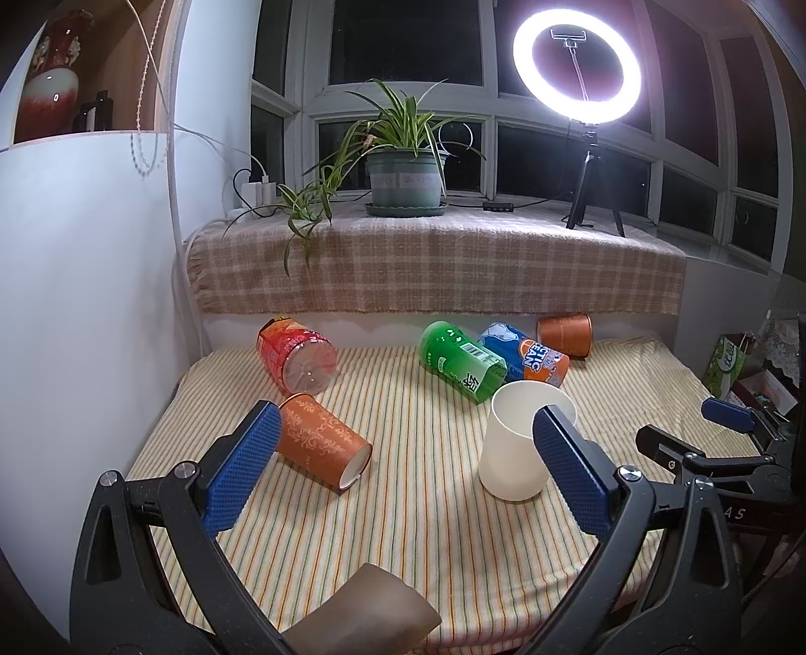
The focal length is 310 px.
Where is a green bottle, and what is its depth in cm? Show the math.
Location: (474, 369)
Opposite edges: (448, 380), (474, 341)
Size in pixels = sqrt((474 - 448)**2 + (380 - 341)**2) = 47 px
Real size ~ 6.0 cm
Depth = focal length * real size / size in pixels = 310 * 6.0 / 47 = 39.6 cm
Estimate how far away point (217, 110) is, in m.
0.45
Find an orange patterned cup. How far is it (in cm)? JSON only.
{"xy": [315, 440], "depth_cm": 25.0}
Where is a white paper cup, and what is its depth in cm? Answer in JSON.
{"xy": [513, 471], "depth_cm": 22.2}
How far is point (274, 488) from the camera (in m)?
0.25
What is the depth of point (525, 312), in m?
0.47
